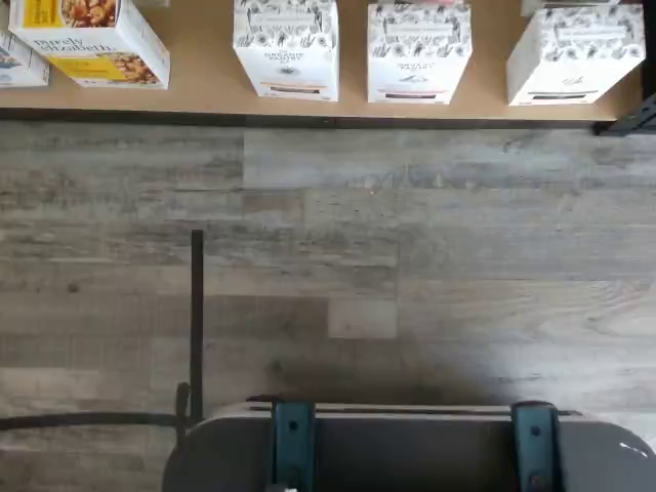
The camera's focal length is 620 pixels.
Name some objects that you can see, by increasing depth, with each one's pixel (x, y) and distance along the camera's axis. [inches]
- white floral box: [566, 55], 28.6 in
- white floral box: [420, 52], 28.8 in
- white floral box: [286, 48], 29.0 in
- white yellow granola box: [96, 43], 30.1 in
- white yellow granola box: [21, 66], 33.9 in

